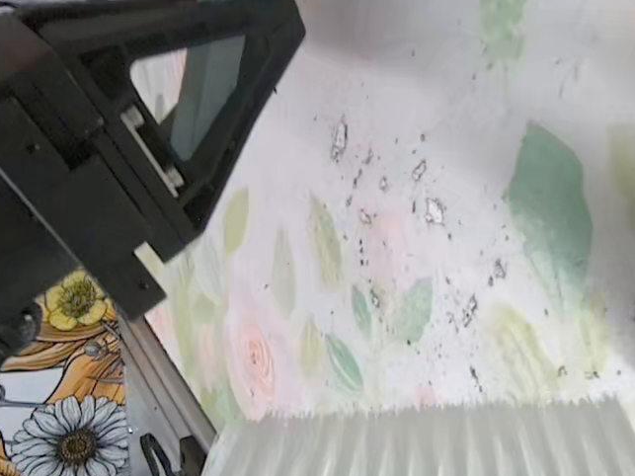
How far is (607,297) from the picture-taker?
0.569ft

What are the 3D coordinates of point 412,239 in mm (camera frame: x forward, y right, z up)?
(255, 37, -2)

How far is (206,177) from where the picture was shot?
23.4 cm

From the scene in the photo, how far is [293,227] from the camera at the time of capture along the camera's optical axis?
1.124 feet

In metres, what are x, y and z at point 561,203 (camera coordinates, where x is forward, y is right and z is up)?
(0.187, 0.071, 0.009)

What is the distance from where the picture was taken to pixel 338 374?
32.0 cm

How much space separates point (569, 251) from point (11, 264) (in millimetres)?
160

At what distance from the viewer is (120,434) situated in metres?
0.780

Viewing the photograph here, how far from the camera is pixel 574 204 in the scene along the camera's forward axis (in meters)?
0.183

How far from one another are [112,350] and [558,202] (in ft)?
2.076

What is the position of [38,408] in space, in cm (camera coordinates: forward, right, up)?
(72.7, -28.3, -17.0)

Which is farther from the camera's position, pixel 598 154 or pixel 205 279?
pixel 205 279

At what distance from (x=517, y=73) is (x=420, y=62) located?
4.9 cm

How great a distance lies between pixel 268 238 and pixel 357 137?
109 mm

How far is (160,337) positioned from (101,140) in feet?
1.376

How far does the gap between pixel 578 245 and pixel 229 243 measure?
0.272m

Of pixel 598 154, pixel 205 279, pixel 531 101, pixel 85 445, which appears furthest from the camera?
pixel 85 445

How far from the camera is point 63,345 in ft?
2.354

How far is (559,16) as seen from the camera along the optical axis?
0.603 ft

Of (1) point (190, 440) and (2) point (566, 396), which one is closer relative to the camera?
(2) point (566, 396)

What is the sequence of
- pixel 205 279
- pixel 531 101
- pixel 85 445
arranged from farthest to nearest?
pixel 85 445 > pixel 205 279 > pixel 531 101

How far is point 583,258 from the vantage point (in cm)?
18.1

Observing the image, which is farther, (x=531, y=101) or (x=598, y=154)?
(x=531, y=101)
